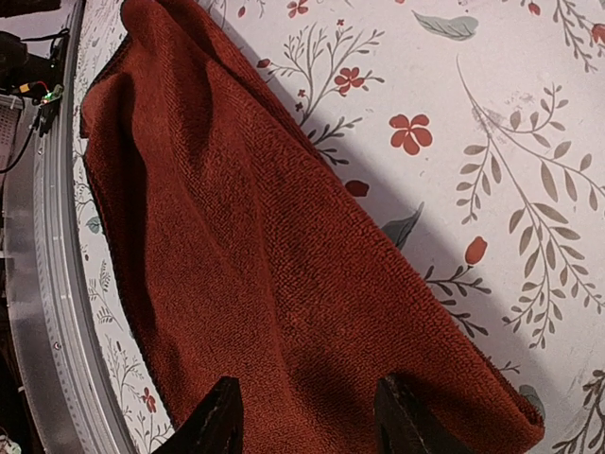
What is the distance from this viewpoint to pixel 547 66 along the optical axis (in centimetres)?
8.3

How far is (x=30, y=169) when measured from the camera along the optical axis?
39.3cm

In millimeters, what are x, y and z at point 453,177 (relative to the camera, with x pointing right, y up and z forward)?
(51, 16, 102)

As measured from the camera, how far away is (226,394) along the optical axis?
3.23 inches

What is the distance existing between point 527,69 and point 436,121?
42 millimetres

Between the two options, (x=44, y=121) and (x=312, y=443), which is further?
(x=44, y=121)

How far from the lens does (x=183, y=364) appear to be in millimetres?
149

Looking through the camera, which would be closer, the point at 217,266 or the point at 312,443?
the point at 312,443

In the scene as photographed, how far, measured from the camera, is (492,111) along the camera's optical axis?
3.74 inches

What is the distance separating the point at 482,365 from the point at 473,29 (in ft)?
0.388

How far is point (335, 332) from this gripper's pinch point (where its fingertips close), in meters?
0.021

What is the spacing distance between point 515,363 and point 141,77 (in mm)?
259

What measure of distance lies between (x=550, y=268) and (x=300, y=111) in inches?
4.57

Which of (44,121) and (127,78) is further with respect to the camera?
(44,121)

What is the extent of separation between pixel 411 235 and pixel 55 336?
40.2 cm

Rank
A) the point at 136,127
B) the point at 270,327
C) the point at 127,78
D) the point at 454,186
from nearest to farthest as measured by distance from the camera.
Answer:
the point at 454,186
the point at 270,327
the point at 136,127
the point at 127,78

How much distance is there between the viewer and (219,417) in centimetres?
7.2

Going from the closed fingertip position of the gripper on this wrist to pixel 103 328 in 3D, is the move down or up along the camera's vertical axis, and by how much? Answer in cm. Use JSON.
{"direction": "down", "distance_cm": 3.2}

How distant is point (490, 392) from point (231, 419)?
3.02 inches

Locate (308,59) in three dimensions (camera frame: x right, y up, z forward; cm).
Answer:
(0.2, 7.6, 13.4)

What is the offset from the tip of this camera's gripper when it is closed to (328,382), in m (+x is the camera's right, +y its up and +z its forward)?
(0.007, -0.002, 0.008)

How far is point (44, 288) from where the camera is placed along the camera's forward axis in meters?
0.310

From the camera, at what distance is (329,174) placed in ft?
0.348

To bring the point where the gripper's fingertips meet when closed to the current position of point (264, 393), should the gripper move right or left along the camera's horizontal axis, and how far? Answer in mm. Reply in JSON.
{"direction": "left", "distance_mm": 18}

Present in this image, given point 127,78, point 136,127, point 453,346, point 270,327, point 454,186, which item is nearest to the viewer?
point 453,346

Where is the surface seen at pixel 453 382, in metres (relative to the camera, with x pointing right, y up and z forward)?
(0.044, -0.046, 0.080)

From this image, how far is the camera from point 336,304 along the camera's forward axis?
3.96 inches
